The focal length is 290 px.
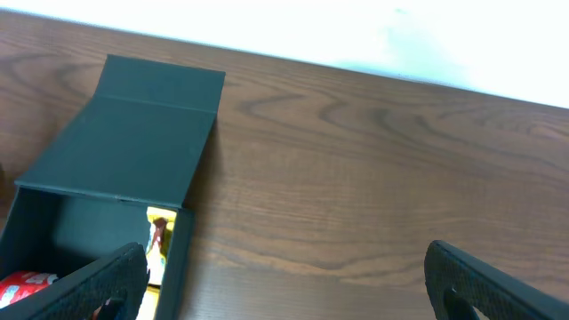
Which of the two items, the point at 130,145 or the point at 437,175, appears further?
the point at 437,175

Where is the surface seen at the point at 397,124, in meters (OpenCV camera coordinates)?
(0.200, -0.058, 0.496)

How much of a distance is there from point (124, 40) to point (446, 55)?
0.543 metres

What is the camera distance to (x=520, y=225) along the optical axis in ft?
1.525

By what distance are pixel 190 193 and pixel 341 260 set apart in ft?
0.818

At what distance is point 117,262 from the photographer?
8.2 centimetres

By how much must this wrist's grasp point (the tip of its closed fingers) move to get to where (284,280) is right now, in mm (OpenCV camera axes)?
(5, 142, 322)

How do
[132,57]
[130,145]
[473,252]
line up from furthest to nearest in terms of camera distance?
1. [132,57]
2. [473,252]
3. [130,145]

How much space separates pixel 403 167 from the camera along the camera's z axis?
0.476 metres

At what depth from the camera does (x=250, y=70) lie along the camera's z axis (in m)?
0.503

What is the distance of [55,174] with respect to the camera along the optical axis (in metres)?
0.355

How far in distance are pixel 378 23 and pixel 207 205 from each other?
372mm

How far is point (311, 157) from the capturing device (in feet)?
1.537

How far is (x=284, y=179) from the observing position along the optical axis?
1.497 ft

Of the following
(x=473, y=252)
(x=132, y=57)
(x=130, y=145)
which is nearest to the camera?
(x=130, y=145)

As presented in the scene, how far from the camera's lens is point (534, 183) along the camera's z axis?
486mm

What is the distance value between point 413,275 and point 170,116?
44.7cm

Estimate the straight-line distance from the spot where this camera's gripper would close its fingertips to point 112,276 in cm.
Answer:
4.9

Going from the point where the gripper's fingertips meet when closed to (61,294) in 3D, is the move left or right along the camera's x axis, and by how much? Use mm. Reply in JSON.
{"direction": "left", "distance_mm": 49}

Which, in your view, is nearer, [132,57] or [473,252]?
[473,252]

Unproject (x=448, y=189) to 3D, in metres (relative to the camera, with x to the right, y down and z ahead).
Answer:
(0.274, 0.051, 0.472)

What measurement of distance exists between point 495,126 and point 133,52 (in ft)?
2.136

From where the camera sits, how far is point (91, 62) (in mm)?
484

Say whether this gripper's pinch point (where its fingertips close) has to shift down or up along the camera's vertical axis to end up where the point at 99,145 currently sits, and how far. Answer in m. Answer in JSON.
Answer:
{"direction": "up", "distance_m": 0.053}

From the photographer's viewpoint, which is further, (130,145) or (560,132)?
(560,132)

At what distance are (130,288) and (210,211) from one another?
354mm

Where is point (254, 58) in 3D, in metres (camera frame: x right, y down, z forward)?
(-0.048, -0.178, 0.510)
